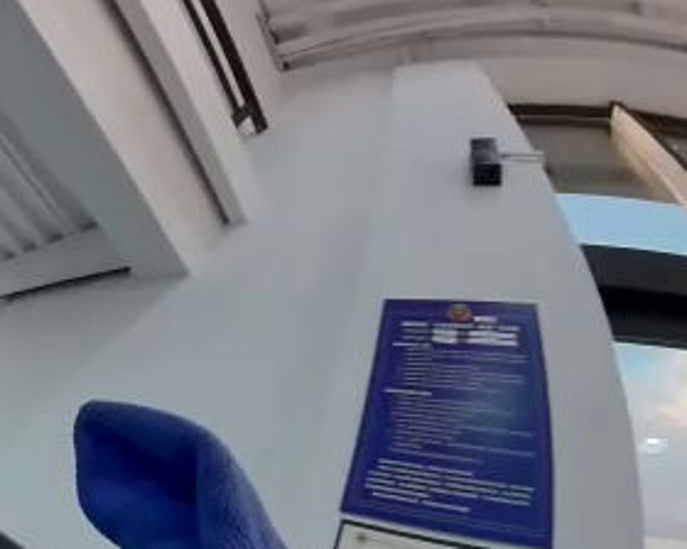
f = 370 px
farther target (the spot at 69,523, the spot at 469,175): spot at 469,175
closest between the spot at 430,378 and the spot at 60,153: spot at 430,378
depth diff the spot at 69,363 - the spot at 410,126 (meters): -0.737
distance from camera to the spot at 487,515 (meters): 0.442
